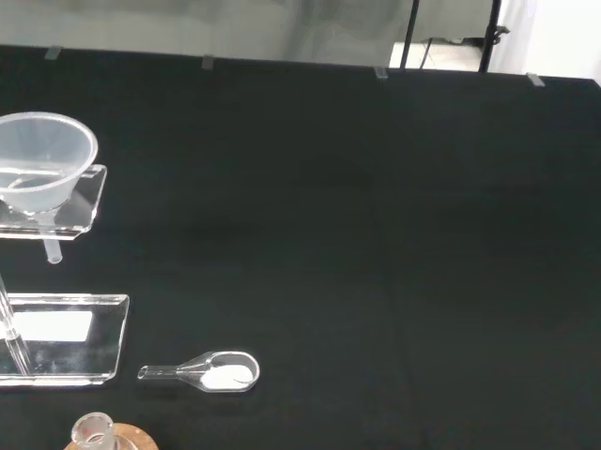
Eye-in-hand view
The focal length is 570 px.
From the lens, point [386, 381] is about 0.542 metres away.
In terms of distance to the camera, between point [313, 302] and point [82, 436] the larger belongs to point [313, 302].
The estimated distance from point [386, 381] to point [384, 300] is 0.099 metres.
Point [24, 253] and point [533, 204] differ in depth, and the closer of them is point [24, 253].
The camera sees point [384, 300] at a depth of 0.615 metres.
Seen from the camera, point [501, 309] lies at a depth of 0.623 metres.
